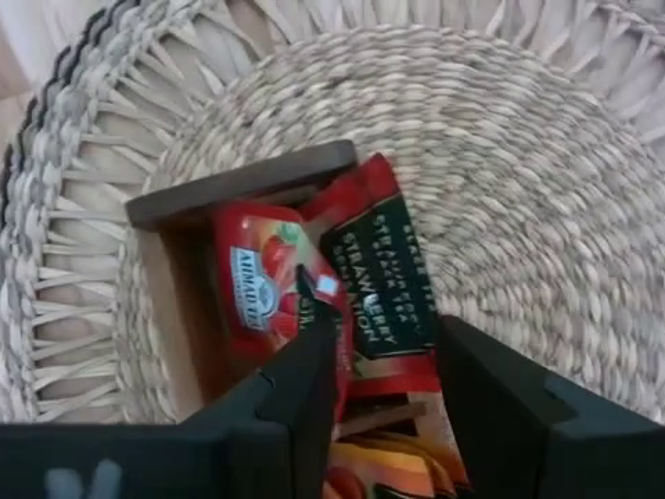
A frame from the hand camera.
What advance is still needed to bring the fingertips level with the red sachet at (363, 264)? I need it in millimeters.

21

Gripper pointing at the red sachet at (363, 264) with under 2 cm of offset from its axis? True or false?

True.

